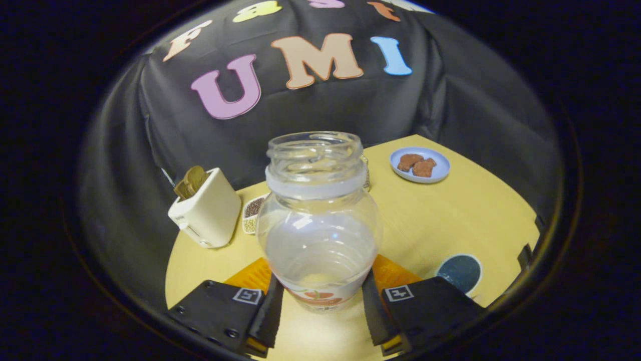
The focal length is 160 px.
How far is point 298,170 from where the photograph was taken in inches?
2.62

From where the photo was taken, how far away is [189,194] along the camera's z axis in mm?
292

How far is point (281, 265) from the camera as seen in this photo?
0.242ft

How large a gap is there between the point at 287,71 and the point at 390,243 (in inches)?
27.64

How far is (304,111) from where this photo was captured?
0.581 meters

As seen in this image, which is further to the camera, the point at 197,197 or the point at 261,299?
the point at 197,197

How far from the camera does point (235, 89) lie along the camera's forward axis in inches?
17.73

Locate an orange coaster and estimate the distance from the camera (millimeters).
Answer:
(395, 273), 90 millimeters

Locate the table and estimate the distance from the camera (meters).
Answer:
(450,220), 0.273 meters

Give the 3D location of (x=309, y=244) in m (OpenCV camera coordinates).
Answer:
(-0.007, 0.030, 0.071)

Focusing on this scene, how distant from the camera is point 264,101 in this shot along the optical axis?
20.38 inches

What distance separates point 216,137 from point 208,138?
0.039 m

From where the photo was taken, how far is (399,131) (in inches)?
28.54

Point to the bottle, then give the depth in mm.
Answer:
(319, 220), 72 mm

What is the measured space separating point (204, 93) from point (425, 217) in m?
0.866

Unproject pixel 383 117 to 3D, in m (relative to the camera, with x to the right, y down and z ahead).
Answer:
(0.274, -0.373, 0.667)

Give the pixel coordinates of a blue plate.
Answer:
(419,164)

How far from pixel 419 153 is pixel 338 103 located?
0.392 metres

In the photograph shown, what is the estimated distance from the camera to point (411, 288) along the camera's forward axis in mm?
64

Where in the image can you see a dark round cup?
(460,272)

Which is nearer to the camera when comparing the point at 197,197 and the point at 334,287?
the point at 334,287

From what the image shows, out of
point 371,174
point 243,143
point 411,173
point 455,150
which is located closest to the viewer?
point 411,173

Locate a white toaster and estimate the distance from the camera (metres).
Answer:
(206, 210), 0.287 metres
